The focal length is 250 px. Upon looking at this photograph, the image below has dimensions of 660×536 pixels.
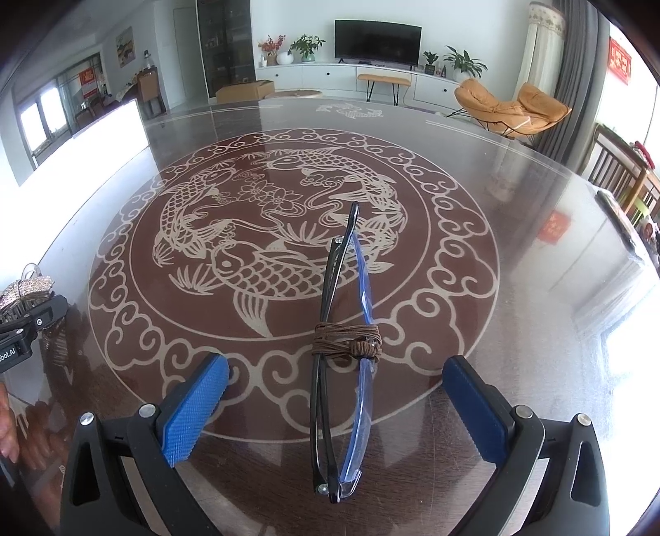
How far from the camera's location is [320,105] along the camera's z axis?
0.37m

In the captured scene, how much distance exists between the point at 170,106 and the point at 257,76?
1935 millimetres

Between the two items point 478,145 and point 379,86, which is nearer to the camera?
point 478,145

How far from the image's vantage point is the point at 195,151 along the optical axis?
0.27 meters

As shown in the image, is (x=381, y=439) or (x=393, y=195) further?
(x=393, y=195)

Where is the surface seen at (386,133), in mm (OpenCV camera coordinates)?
(68, -194, 284)

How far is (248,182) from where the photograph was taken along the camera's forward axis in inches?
8.25

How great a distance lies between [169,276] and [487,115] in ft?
6.22

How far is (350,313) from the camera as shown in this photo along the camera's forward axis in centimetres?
13.2

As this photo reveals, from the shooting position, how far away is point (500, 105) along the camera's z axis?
45.80 inches

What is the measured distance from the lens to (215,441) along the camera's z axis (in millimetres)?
91

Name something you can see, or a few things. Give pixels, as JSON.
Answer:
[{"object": "brown cord", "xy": [346, 340]}]

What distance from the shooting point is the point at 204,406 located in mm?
80

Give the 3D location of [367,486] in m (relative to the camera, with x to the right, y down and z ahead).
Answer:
(0.014, 0.086, 0.082)

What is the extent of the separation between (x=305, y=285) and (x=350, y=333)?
43 millimetres

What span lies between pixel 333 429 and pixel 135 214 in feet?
0.85

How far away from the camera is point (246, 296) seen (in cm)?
13.8

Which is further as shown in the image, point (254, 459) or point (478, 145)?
point (478, 145)
